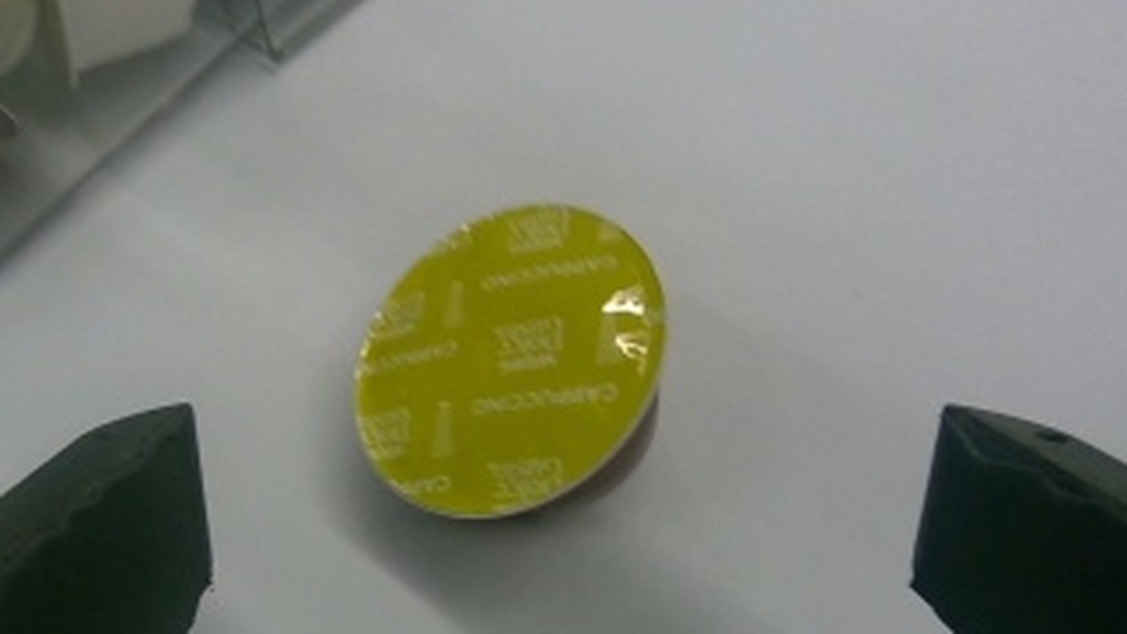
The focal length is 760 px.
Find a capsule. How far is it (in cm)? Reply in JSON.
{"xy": [505, 366], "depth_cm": 11.6}
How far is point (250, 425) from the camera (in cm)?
14.9
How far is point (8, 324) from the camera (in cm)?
15.6
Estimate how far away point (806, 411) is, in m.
0.155
